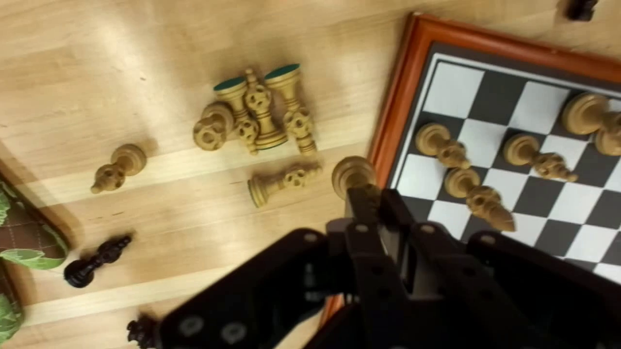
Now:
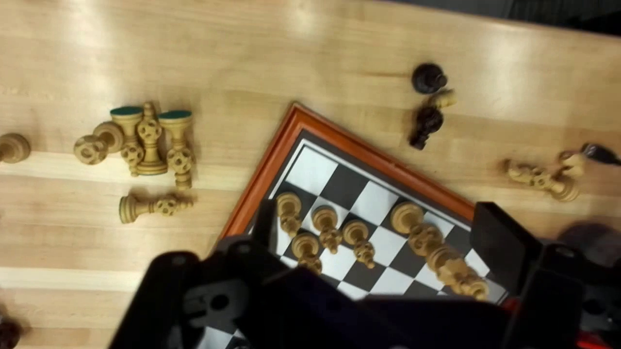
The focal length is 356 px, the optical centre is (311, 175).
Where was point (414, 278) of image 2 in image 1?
[603, 187]
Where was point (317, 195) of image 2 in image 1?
[464, 117]
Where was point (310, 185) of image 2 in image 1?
[454, 108]
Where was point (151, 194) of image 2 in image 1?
[274, 170]
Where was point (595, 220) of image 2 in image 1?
out of view
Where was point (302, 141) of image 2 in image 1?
[435, 57]
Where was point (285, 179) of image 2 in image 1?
[422, 109]
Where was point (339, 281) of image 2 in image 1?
[510, 213]
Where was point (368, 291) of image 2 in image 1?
[546, 217]
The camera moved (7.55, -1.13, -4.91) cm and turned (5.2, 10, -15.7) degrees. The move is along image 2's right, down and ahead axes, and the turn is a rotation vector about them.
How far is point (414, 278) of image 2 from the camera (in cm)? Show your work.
Match in image 1: (603, 187)
Lens distortion: small
Corrected for the turn = (603, 187) rotated by (-5.2, -10, 15.7) degrees = (499, 279)
Parallax in x = 499 - 414 = 85 px
Pixels from centre = 499 - 311 = 188 px
Depth = (focal length · move right - pixels from centre · move ahead) / parallax = (356 · 7.55 - 188 · (-4.91)) / 85 = (2687.8 - (-923.08)) / 85 = 3610.88 / 85 = 42.5 cm
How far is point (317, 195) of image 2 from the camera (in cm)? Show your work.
Match in image 1: (464, 117)
Lens distortion: small
Corrected for the turn = (464, 117) rotated by (-5.2, -10, 15.7) degrees = (400, 184)
Parallax in x = 400 - 317 = 83 px
Pixels from centre = 400 - 311 = 89 px
Depth = (focal length · move right - pixels from centre · move ahead) / parallax = (356 · 7.55 - 89 · (-4.91)) / 83 = (2687.8 - (-436.99)) / 83 = 3124.79 / 83 = 37.6 cm
